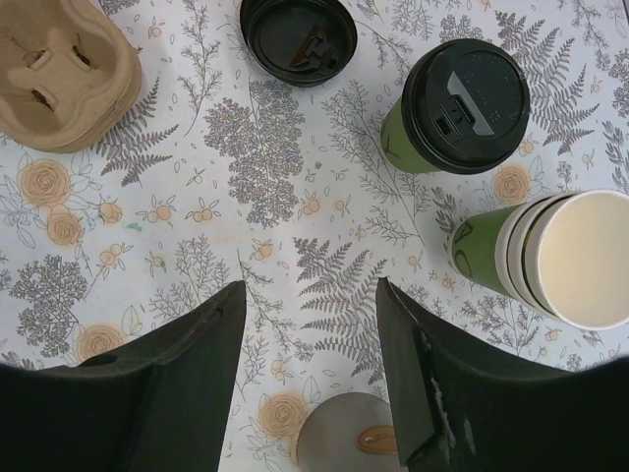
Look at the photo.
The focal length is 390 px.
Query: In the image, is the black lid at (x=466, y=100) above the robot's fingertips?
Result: Yes
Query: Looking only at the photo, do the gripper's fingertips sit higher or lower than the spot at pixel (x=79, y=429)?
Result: Higher
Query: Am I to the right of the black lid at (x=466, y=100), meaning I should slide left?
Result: No
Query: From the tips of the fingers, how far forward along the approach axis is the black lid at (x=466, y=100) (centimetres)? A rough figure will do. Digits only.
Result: 15
